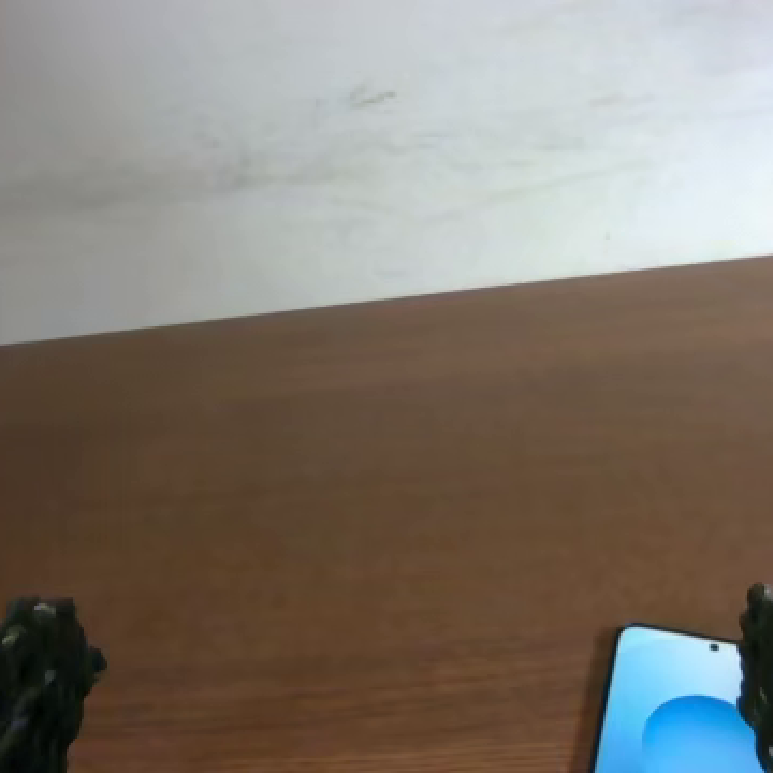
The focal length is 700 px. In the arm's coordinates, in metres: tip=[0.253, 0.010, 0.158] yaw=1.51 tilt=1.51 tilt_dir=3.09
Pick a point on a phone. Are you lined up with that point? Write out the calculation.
Phone: pixel (660, 709)
Going straight down, the gripper lands: below the image
Offset right in the image ≈ 0.070 m
Offset up in the image ≈ 0.099 m
Image right, in the arm's axes = (cos(yaw), sin(yaw)) = (cos(1.51), sin(1.51)) = (0.061, 0.998)
Image up, in the arm's axes = (-sin(yaw), cos(yaw)) = (-0.998, 0.061)
Move = offset right * image right + offset up * image up = 0.070 * (0.061, 0.998) + 0.099 * (-0.998, 0.061) = (-0.095, 0.076) m
New position = tip + move = (0.253, 0.010) + (-0.095, 0.076) = (0.158, 0.086) m
Length of the move = sqrt((-0.095)^2 + 0.076^2) = 0.122 m
Lined up (within 0.02 m)? 0.122 >= 0.02, so no
